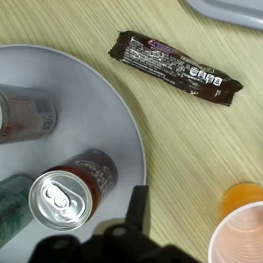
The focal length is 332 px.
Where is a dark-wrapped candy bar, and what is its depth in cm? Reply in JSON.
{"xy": [176, 68], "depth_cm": 32.8}
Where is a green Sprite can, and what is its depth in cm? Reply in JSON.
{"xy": [4, 204], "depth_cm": 31.2}
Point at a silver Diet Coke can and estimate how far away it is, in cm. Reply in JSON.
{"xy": [26, 113], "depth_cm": 30.5}
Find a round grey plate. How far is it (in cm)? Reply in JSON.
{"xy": [88, 99], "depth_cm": 36.4}
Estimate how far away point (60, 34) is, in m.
0.356
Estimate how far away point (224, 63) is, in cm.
35.1
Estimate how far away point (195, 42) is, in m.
0.350
